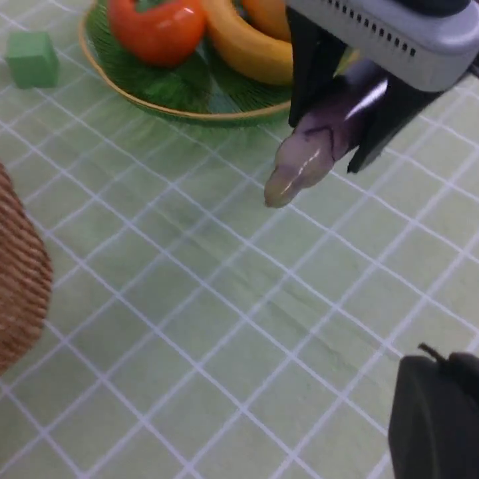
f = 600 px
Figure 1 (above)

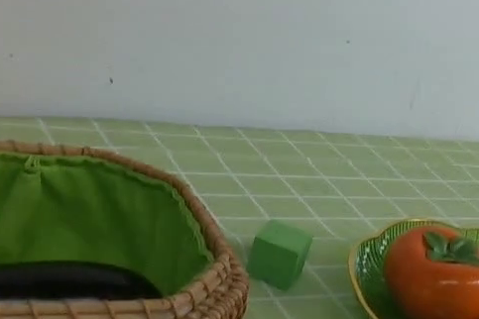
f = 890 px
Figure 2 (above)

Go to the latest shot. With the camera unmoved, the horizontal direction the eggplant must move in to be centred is right.
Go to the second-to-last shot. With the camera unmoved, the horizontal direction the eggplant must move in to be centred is left.
